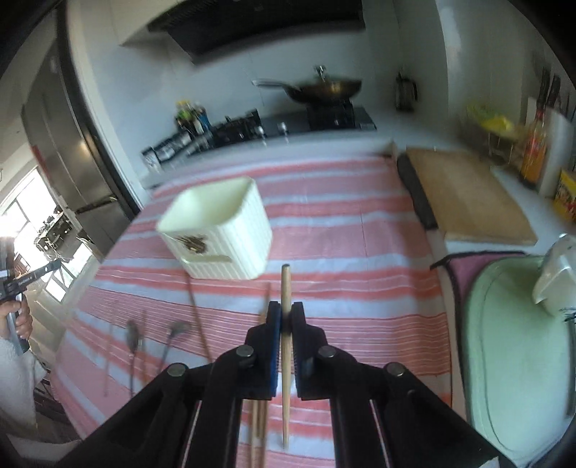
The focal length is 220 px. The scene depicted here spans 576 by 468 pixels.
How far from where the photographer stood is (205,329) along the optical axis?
318 millimetres

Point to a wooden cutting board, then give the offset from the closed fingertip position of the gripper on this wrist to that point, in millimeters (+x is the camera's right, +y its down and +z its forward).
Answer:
(468, 194), offset (330, -135, 158)

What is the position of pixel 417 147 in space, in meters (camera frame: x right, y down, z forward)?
(0.337, -0.257, 0.444)

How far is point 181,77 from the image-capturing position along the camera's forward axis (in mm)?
918

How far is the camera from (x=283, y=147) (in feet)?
2.05

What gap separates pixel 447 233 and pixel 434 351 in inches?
6.39

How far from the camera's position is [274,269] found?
0.37 meters

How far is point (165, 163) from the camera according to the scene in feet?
2.88

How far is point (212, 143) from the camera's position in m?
0.87

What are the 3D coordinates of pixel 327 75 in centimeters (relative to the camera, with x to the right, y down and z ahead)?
(16.8, -68.8, 67.1)

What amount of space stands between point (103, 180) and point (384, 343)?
126.5cm

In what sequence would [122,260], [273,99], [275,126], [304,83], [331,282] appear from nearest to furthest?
[331,282]
[122,260]
[304,83]
[275,126]
[273,99]

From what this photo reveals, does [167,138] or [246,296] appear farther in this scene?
[167,138]

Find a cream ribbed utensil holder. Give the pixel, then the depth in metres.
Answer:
(220, 233), 0.293 metres

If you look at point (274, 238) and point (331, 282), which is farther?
point (274, 238)

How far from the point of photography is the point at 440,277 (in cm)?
26.3

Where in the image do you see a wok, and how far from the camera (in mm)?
(324, 89), 625 mm

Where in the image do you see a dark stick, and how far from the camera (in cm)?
(198,317), 33.6 cm

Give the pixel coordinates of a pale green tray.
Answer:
(515, 353)

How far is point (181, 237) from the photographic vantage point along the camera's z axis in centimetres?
30.9

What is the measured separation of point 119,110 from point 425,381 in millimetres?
1272

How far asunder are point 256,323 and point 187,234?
16.6 centimetres
